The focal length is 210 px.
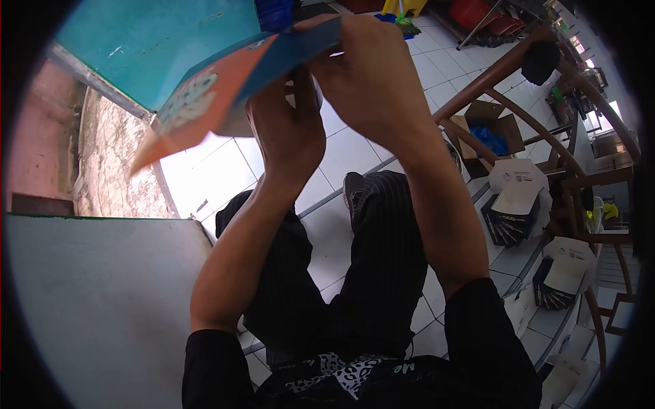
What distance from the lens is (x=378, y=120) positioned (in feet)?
0.414

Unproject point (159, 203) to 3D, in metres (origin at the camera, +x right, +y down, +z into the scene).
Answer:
(-1.923, -0.067, 1.826)

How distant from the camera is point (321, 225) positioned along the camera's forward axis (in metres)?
0.792

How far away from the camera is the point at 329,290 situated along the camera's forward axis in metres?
0.772

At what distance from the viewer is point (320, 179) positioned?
1.027 meters

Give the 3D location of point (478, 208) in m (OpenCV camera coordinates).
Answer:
(0.577, 0.000, 0.646)

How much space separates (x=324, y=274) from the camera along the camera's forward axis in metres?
0.766

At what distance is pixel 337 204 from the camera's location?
0.816 meters

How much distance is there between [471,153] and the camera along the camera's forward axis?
87.1cm

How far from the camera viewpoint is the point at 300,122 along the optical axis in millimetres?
175

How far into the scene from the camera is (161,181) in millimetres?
1024

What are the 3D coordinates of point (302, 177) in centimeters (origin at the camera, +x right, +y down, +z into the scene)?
(-2.5, -3.2, 21.0)

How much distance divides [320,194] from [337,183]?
166 mm
